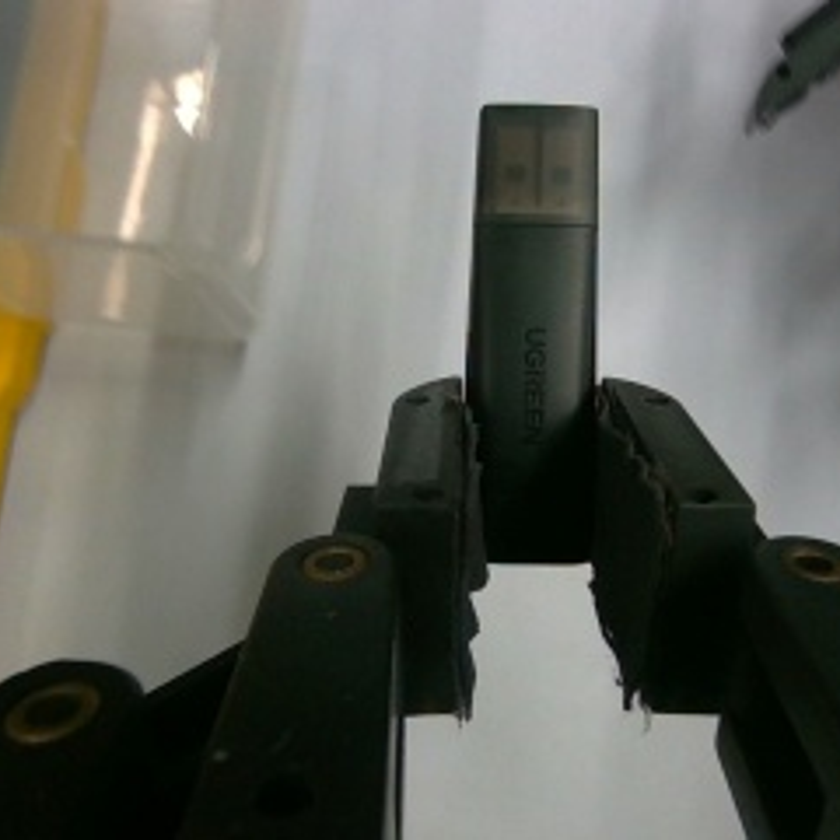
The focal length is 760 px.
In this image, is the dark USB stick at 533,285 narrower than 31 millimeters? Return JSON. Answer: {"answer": true}
